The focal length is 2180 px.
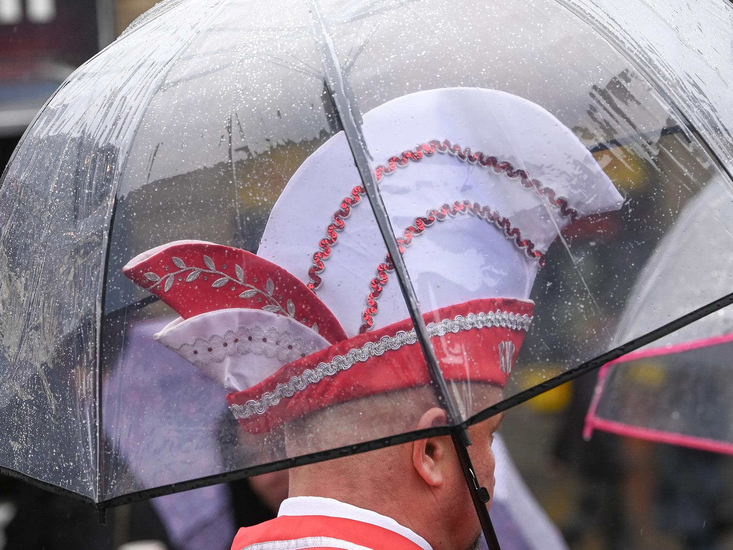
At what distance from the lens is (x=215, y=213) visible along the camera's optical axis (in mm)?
2867

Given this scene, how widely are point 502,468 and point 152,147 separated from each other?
269 cm

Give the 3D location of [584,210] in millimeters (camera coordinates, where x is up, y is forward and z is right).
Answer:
(82, 2740, 274)

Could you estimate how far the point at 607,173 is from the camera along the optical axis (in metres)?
2.77

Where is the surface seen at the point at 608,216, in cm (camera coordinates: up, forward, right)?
(7, 274, 30)

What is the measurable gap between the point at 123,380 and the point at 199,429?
19 cm

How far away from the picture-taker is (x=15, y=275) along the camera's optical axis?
3.34 meters

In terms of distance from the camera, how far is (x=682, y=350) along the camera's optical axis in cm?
638

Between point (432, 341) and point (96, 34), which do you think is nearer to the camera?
point (432, 341)

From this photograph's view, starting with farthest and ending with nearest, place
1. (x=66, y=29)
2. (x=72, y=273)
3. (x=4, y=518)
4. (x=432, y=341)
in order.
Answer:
(x=4, y=518), (x=66, y=29), (x=72, y=273), (x=432, y=341)

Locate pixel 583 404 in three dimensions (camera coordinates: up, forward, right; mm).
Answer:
(-656, 11054, 1103)

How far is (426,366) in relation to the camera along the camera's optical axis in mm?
2585

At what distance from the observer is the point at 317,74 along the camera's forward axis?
280 cm

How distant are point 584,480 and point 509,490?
646cm

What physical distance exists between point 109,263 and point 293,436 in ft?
1.42

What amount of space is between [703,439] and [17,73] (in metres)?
4.73

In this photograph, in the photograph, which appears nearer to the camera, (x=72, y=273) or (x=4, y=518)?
(x=72, y=273)

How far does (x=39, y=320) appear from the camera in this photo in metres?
3.20

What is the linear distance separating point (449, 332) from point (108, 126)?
770 millimetres

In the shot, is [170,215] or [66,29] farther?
[66,29]

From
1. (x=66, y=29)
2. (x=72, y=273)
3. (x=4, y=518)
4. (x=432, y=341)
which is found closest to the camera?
(x=432, y=341)

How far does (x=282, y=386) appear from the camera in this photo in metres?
2.75

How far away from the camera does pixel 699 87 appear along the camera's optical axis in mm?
2944
